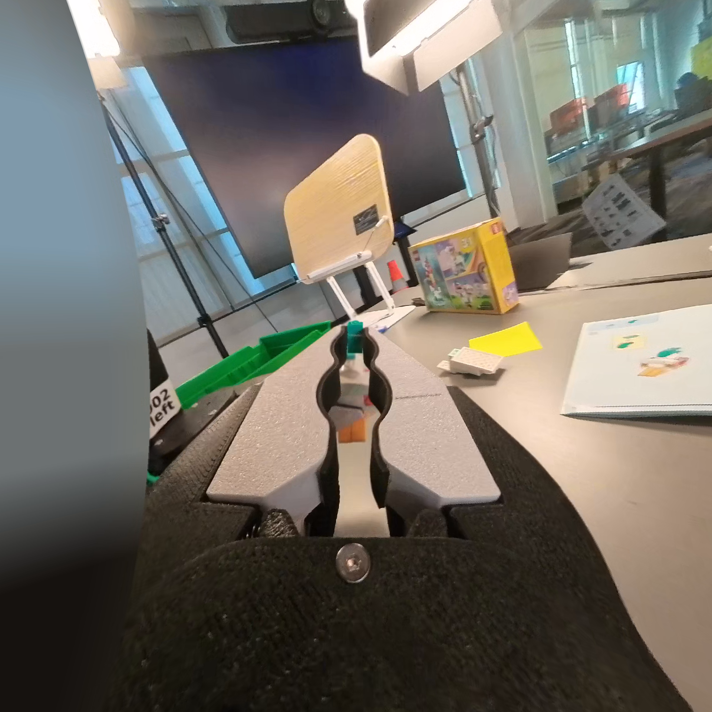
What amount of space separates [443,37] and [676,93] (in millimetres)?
6082

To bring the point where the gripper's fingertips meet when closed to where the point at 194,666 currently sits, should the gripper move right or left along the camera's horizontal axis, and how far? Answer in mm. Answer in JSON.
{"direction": "left", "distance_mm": 21}

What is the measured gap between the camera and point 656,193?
188.0 centimetres

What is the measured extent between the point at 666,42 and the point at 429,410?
698.4 centimetres

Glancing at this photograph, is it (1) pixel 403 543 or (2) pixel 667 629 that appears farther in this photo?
(2) pixel 667 629

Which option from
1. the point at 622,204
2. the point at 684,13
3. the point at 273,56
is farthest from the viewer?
the point at 684,13

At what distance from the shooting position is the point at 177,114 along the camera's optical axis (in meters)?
1.298

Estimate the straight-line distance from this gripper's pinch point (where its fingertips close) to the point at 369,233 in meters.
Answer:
0.528

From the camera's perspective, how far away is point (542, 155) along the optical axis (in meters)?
4.407

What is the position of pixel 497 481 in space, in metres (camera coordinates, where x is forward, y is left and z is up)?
(0.067, -0.032, -0.028)

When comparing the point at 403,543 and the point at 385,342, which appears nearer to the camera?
the point at 403,543

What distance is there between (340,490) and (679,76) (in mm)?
6858

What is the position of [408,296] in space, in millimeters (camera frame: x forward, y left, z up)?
(869, -154, 172)

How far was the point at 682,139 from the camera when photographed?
153.0cm

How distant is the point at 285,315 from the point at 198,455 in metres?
3.108

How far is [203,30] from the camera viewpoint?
8.238 feet

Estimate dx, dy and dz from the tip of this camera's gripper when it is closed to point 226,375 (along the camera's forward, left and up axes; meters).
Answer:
(0.391, 0.235, -0.049)

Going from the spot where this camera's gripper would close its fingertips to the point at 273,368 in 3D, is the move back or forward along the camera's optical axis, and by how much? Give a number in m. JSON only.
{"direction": "forward", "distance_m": 0.236}

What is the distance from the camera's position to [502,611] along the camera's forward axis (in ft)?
0.146

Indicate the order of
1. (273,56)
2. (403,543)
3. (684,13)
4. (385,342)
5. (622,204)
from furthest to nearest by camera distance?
1. (684,13)
2. (622,204)
3. (273,56)
4. (385,342)
5. (403,543)

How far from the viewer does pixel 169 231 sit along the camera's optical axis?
2589 mm

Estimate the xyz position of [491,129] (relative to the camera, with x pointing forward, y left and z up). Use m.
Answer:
(4.161, -1.893, 3.158)

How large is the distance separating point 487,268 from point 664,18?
262.04 inches

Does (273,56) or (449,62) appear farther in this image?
(273,56)

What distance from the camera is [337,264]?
686 mm

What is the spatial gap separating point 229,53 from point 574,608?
6.676 feet

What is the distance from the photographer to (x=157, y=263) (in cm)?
253.9
